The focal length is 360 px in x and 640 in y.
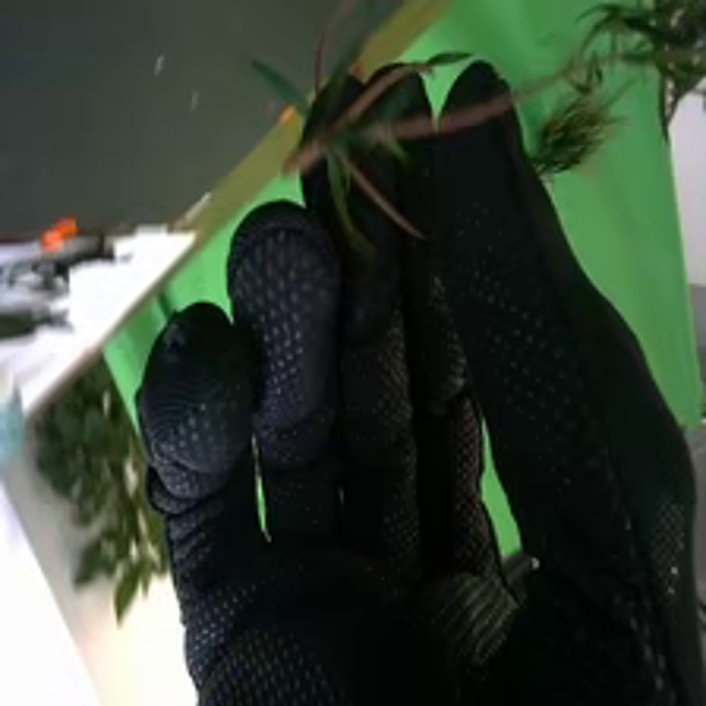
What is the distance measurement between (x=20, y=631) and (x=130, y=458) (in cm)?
81.3

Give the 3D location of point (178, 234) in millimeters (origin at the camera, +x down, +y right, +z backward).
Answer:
(-62, -169, -337)

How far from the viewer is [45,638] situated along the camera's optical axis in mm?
2303

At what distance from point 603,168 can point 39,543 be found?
3.299 metres

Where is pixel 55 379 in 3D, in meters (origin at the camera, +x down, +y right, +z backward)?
(0.019, -0.344, -0.403)

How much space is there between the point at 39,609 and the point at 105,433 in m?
0.710

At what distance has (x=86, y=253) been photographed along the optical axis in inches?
9.21

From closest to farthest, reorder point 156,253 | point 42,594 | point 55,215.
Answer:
point 55,215
point 156,253
point 42,594

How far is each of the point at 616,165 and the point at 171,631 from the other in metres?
3.301

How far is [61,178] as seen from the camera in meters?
0.169

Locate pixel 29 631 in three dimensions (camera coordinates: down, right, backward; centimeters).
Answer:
(101.7, -209.7, -227.5)

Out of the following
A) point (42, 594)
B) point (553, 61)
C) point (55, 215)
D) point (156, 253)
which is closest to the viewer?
point (55, 215)

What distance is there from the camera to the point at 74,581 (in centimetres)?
239.8

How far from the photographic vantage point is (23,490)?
2.283m

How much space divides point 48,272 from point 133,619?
10.018 feet

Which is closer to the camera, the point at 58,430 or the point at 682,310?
the point at 682,310

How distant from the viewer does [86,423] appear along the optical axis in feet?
7.889

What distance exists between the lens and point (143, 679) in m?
2.636

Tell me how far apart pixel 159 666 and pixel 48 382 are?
2.938 m

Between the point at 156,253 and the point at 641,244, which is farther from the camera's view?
the point at 641,244

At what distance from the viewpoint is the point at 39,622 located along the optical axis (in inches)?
90.20

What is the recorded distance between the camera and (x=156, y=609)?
274.8 cm
